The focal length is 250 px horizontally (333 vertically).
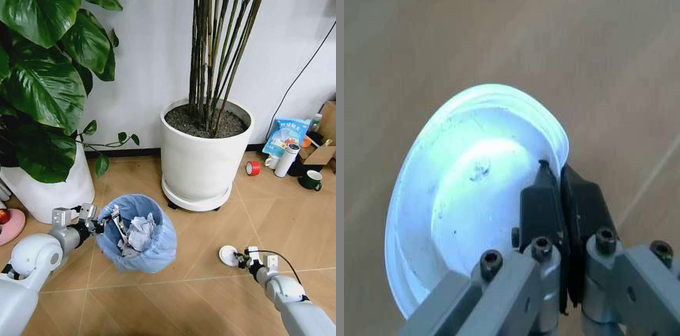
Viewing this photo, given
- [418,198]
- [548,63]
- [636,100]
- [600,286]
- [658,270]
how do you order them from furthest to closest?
[548,63], [636,100], [418,198], [600,286], [658,270]

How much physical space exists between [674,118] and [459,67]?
19.5 cm

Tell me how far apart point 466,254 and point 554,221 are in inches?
2.57

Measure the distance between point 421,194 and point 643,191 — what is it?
5.74 inches

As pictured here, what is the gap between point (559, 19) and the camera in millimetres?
246

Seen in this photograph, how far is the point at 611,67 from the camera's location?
211 millimetres

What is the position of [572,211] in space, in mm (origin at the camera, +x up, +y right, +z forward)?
(-14, 27, 109)

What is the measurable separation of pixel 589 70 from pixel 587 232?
0.489 feet

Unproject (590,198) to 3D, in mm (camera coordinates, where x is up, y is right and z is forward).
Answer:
(-10, 36, 111)

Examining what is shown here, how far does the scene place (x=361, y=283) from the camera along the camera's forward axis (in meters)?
0.200

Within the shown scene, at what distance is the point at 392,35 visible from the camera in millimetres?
301

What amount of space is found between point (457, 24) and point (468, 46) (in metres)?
0.032

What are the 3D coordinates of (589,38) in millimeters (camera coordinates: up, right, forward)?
(90, 72, 228)

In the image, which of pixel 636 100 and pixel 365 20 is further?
pixel 365 20

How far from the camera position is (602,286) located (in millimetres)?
89

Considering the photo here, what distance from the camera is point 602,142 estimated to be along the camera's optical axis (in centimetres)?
19.0

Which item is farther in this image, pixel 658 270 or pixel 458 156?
pixel 458 156

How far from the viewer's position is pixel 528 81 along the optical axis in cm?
22.8

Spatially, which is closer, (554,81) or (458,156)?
(458,156)

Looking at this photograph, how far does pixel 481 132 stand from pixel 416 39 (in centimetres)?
18.9

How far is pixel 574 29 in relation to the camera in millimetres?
236

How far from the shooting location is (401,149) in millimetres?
237

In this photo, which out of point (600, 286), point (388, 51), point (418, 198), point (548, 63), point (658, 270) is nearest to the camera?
point (658, 270)
